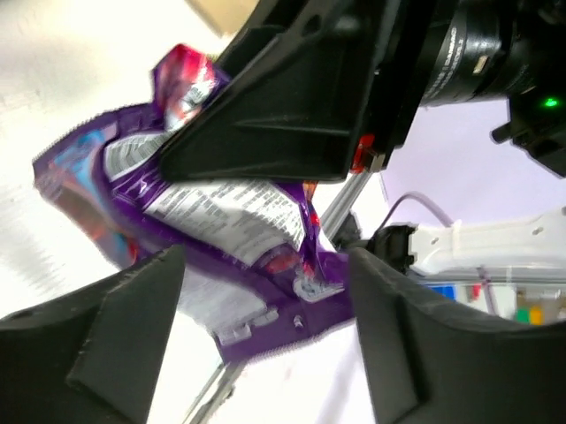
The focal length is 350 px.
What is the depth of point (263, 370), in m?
0.431
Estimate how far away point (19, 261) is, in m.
0.236
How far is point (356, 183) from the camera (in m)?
0.729
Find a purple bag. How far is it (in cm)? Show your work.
Pixel: (263, 287)
Edge pixels: (115, 111), (297, 341)
Size in pixels = √((297 - 115)² + (341 - 111)²) = 293 px
Actual size ≈ 13.6 cm
Depth = focal length × actual size / size in pixels = 350 × 13.6 / 293 = 16.2 cm
